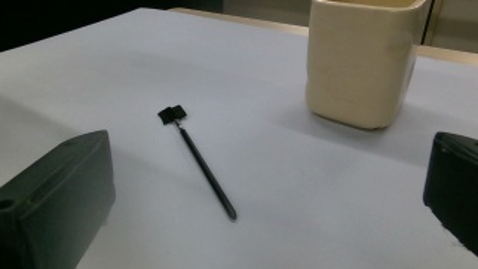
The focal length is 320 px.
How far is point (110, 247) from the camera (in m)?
0.205
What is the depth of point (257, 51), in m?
0.469
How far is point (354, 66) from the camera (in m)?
0.261
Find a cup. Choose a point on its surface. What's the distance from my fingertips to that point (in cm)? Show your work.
Where the fingertips would meet: at (264, 138), depth: about 11.2 cm
Cup: at (364, 18), depth: about 24.0 cm
Ahead = object depth - fingertip depth = 24.0 - 11.2 = 12.8 cm
Right of the fingertips: about 8.5 cm
Down from the fingertips: about -8.2 cm
Total distance = sqrt(ahead^2 + right^2 + down^2) = sqrt(12.8^2 + 8.5^2 + (-8.2)^2) = 17.4 cm
